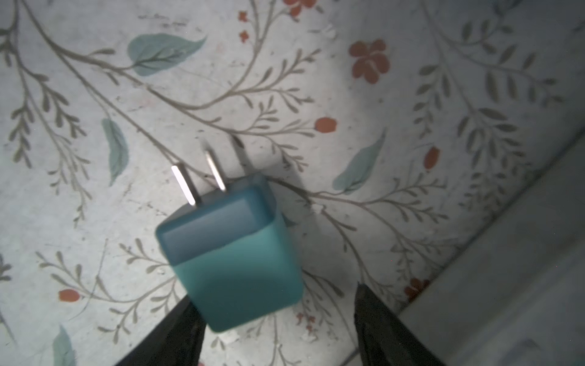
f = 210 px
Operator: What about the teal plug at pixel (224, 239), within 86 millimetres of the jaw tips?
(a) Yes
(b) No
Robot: (a) Yes
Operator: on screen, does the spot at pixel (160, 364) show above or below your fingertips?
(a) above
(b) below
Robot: (b) below
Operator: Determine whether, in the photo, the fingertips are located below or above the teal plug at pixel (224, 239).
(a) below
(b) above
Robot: (a) below
